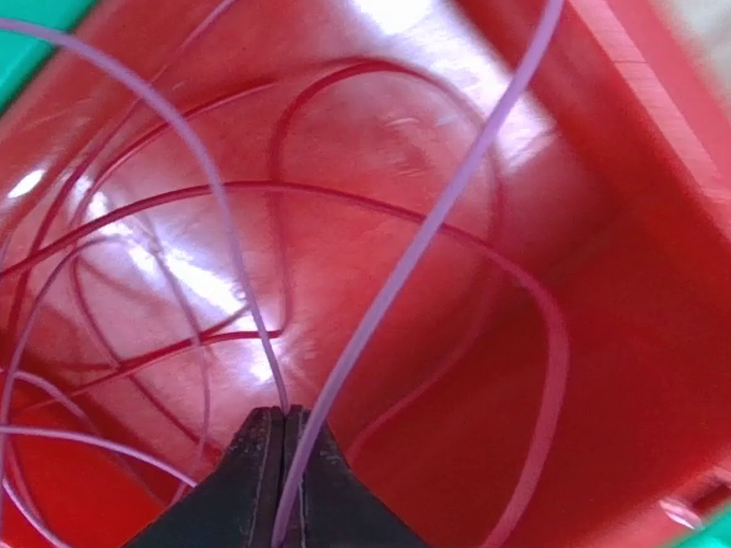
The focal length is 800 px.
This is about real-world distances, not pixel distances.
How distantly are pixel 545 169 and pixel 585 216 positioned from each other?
0.01 m

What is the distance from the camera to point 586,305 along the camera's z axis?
18.0 centimetres

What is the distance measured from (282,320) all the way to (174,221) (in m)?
0.04

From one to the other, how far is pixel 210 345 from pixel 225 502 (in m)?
0.11

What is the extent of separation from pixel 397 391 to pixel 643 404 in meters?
0.07

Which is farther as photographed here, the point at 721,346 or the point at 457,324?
the point at 457,324

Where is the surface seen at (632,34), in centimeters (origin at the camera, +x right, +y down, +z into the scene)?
(3.2, -2.9, 10.3)

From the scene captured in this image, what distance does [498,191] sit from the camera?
0.19m

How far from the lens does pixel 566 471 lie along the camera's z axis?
149 millimetres

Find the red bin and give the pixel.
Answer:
[710, 265]

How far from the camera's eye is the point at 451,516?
16.1 cm

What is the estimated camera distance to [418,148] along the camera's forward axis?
0.18 meters

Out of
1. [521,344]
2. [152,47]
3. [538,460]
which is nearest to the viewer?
[152,47]

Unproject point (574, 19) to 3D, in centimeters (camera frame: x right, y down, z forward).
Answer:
(2.5, -3.1, 10.4)

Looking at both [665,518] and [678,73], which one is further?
[665,518]

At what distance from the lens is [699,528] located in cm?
13.4

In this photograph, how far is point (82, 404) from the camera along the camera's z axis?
0.20 metres

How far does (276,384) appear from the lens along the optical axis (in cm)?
20.1

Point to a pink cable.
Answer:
[418,243]
